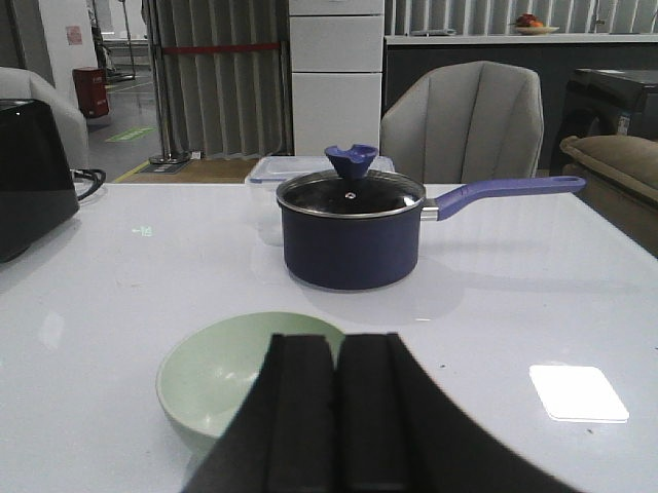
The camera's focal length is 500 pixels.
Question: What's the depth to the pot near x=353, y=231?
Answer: Its depth is about 0.516 meters.

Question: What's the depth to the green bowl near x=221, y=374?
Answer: Its depth is about 0.403 meters.

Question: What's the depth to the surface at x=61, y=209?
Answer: Its depth is about 0.703 meters.

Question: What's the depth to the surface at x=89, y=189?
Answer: Its depth is about 0.864 meters.

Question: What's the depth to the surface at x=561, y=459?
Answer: Its depth is about 0.334 meters.

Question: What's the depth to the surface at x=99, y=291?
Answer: Its depth is about 0.559 meters.

